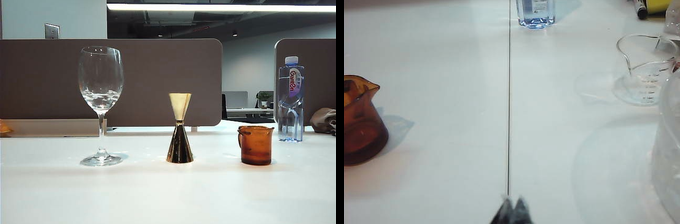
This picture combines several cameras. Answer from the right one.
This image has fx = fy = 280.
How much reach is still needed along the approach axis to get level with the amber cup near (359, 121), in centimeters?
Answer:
12.5cm in the pointing direction.
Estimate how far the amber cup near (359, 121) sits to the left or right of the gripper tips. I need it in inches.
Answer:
Something like 5.8in to the left.
